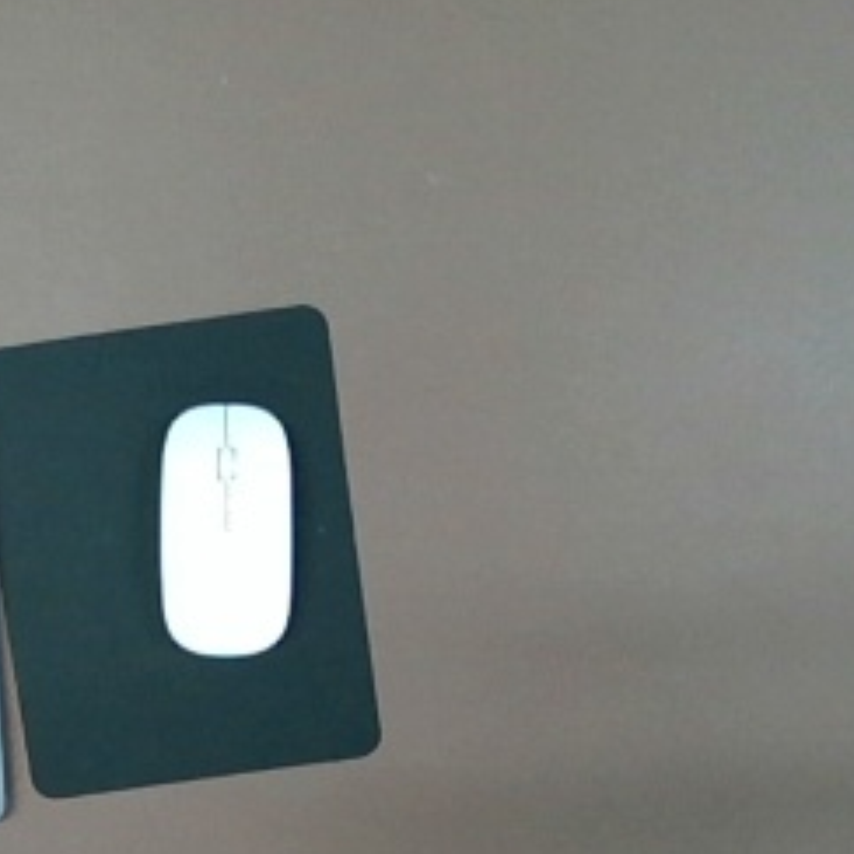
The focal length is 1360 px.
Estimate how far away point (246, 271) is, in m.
0.61
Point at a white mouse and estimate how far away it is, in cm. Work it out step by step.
Location: (222, 474)
Edges: (227, 404), (227, 656)
Size in pixels = 656 - 404 = 252 px
Actual size: about 11.3 cm
Distance = focal length * actual size / size in pixels = 1360 * 11.3 / 252 = 61.0 cm
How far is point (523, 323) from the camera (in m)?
0.61
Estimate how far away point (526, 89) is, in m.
0.60
